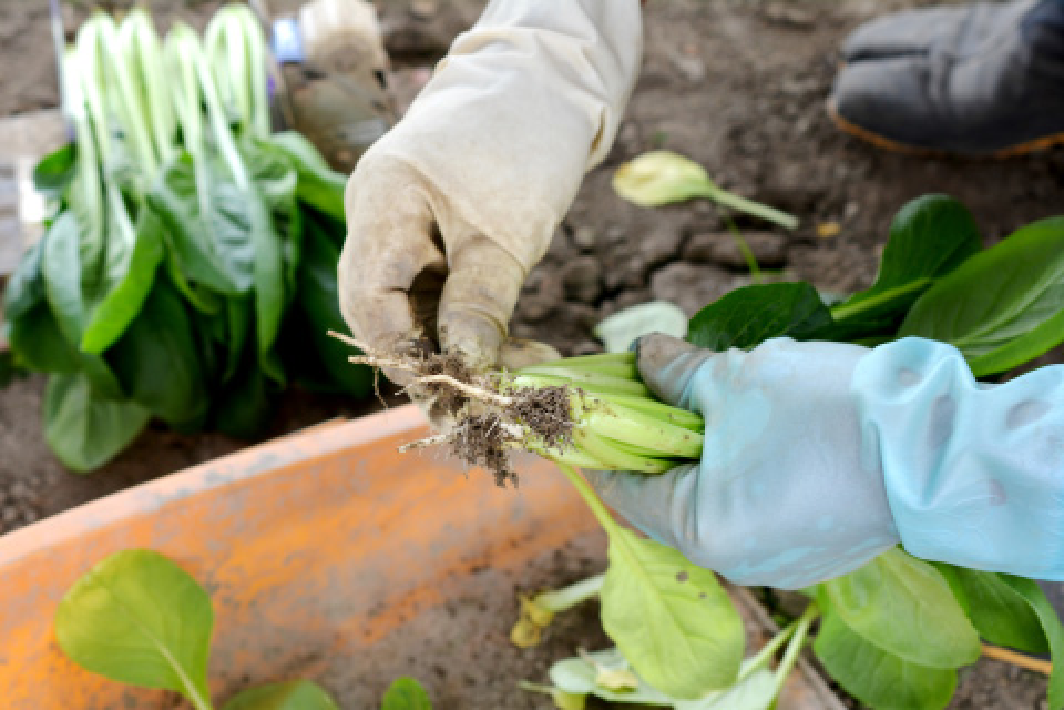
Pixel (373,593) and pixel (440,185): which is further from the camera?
pixel (373,593)
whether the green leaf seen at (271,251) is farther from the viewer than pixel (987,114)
no
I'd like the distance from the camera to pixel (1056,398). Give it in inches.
18.2
